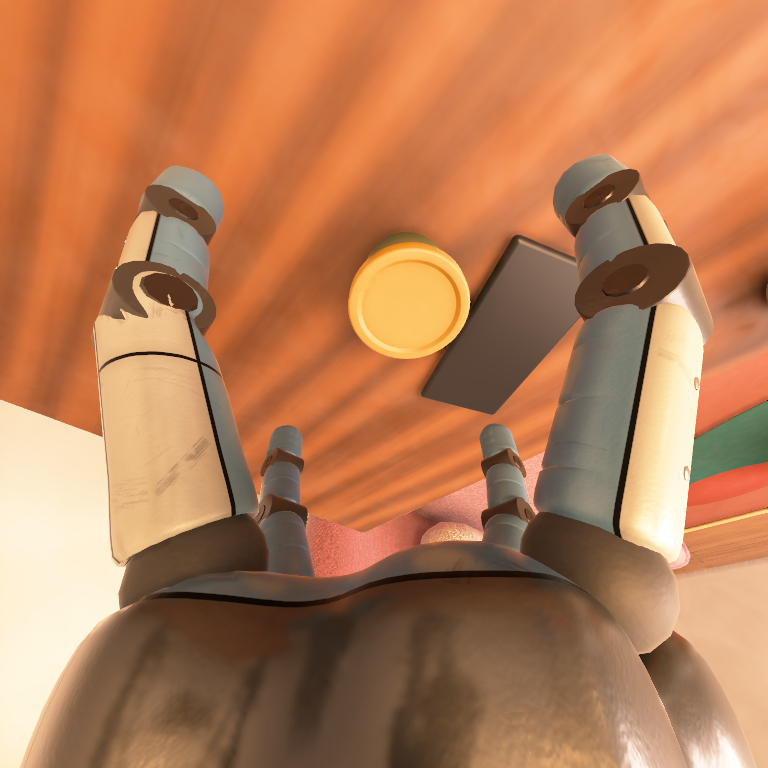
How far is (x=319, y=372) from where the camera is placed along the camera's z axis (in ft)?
0.825

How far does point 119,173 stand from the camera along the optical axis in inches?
6.27

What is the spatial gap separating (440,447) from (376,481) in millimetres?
99

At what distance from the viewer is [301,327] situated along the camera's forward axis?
222 millimetres

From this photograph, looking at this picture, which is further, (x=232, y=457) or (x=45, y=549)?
(x=45, y=549)

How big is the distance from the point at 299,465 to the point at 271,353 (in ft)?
0.372

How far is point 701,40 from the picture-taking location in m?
0.127

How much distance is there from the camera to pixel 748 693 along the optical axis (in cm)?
263.6

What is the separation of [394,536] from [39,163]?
3.701 ft

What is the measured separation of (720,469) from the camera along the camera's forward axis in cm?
182.6

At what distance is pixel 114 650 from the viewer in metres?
0.030

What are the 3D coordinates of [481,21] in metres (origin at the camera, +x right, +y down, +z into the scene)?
(0.040, -0.149, 0.124)

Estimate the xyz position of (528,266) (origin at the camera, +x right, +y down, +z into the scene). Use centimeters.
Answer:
(8.8, -7.2, 18.4)

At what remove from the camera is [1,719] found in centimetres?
58.7

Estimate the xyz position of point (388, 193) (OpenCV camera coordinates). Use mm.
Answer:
(2, -104, 165)

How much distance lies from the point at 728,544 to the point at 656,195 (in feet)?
13.801

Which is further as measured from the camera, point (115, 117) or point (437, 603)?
point (115, 117)

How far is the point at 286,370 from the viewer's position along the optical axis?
9.85 inches

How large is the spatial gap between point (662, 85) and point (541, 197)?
0.059 meters

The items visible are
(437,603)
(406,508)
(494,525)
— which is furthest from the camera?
(406,508)

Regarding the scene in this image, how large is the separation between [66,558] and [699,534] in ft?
13.198

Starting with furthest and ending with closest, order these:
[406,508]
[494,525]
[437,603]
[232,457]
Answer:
[406,508] → [494,525] → [232,457] → [437,603]

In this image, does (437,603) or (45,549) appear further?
(45,549)
